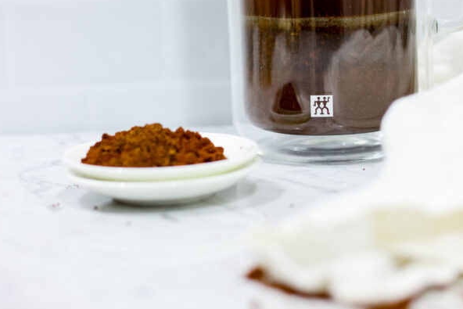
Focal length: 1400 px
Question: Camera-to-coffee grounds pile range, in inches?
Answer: 26.5

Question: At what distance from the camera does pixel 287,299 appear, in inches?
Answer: 22.1

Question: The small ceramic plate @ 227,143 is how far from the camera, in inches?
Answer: 28.2

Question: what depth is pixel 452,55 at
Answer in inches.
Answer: 33.7

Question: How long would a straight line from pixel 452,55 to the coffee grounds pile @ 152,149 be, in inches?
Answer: 10.0

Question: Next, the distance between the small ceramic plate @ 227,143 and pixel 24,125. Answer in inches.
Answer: 8.5

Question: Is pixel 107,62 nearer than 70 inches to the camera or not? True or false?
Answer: True

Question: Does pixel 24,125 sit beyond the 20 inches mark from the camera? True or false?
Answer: True

